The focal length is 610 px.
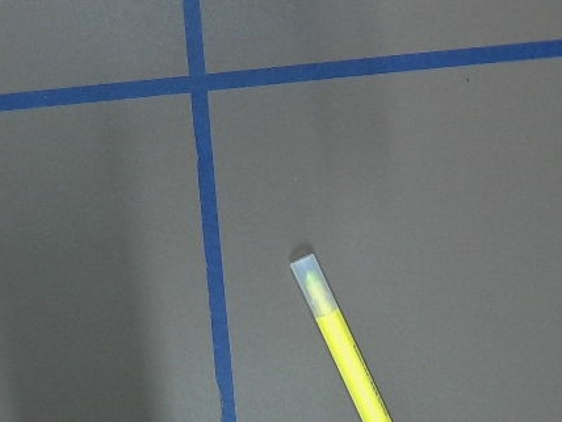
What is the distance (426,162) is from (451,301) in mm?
86

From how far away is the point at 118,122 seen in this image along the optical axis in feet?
1.186

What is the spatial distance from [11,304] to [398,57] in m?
0.278

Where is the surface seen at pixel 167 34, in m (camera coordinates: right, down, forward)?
(-0.068, -0.105, 0.364)

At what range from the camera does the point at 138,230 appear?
1.188 ft

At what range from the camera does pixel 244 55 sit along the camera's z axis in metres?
0.367

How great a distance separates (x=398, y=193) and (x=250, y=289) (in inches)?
4.20

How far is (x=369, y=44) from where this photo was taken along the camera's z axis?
14.68 inches

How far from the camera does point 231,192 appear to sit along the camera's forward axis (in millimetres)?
366

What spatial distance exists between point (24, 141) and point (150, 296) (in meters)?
0.121

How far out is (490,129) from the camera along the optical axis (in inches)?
14.90

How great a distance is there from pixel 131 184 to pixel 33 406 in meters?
0.150

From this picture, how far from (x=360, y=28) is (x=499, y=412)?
247 millimetres

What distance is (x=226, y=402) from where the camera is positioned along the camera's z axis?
365 millimetres

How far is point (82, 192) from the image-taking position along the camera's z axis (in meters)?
0.360

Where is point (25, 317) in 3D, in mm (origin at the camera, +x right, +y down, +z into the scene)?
(-156, 65, 356)

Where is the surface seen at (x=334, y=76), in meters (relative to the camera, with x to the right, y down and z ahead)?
(0.031, -0.080, 0.371)

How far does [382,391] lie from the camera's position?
37.2 cm
